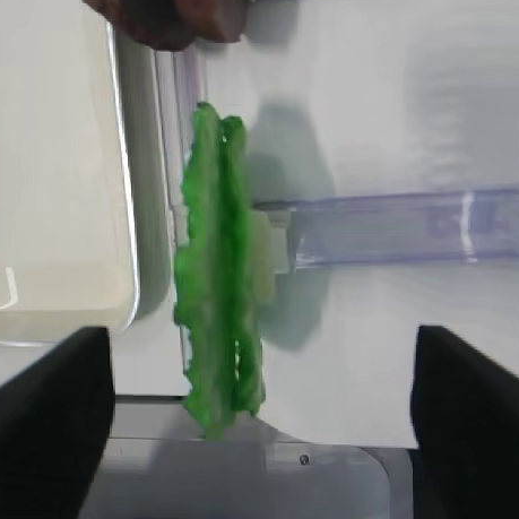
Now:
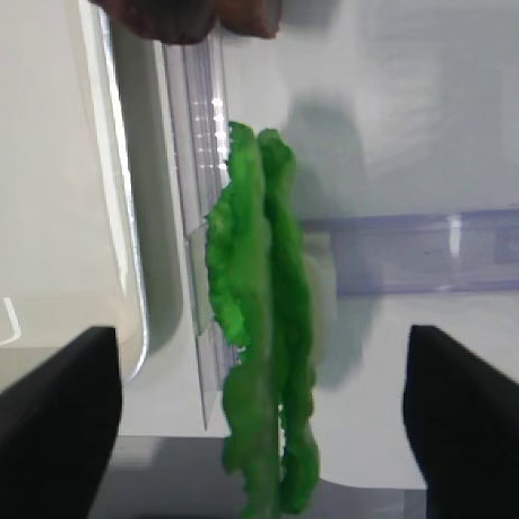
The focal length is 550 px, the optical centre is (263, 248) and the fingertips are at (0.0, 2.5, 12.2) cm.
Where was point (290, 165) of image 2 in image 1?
[240, 131]
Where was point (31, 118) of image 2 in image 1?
[50, 113]
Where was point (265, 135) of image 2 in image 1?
[228, 118]
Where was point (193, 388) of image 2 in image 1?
[179, 349]
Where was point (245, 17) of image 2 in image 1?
[205, 23]
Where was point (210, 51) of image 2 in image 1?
[195, 61]
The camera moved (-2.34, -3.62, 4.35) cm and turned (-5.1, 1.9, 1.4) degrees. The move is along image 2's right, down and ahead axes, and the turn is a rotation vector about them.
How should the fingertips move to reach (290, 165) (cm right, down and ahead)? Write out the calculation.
Same point in image 1: (240, 131)
Lens distortion: small
With the camera's turn undone = (240, 131) rotated by (5.1, -1.9, -1.4) degrees = (217, 79)
Parallax in y = 79 − 165 = -86 px
Pixels from centre = 79 − 248 = -169 px
Depth = (focal length × move down − pixels from centre × move ahead) / parallax = (550 × (-3.62) − (-169) × 4.35) / (-86) = (-1991 − (-735.15)) / (-86) = -1255.85 / (-86) = 14.6 cm
Right of the camera = (x − centre x) × depth / focal length = (290 − 263) × 14.6 / 550 = 0.7 cm
Down from the camera = (y − centre y) × depth / focal length = (165 − 248) × 14.6 / 550 = -2.2 cm
From the fingertips = (right, down, depth) − fingertips = (0.7, -2.2, 14.6) − (0.0, 2.5, 12.2) = (0.7, -4.7, 2.4) cm
Is that point where the fingertips would close? no
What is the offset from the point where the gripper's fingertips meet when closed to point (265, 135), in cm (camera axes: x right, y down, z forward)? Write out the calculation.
Same point in image 1: (228, 118)
Lens distortion: small
With the camera's turn undone = (228, 118) rotated by (5.1, -1.9, -1.4) degrees = (205, 66)
Parallax in y = 66 − 135 = -69 px
Pixels from centre = 66 − 248 = -182 px
Depth = (focal length × move down − pixels from centre × move ahead) / parallax = (550 × (-3.62) − (-182) × 4.35) / (-69) = (-1991 − (-791.7)) / (-69) = -1199.3 / (-69) = 17.4 cm
Right of the camera = (x − centre x) × depth / focal length = (265 − 263) × 17.4 / 550 = 0.1 cm
Down from the camera = (y − centre y) × depth / focal length = (135 − 248) × 17.4 / 550 = -3.6 cm
From the fingertips = (right, down, depth) − fingertips = (0.1, -3.6, 17.4) − (0.0, 2.5, 12.2) = (0.1, -6.1, 5.2) cm
Is that point where the fingertips would close? no
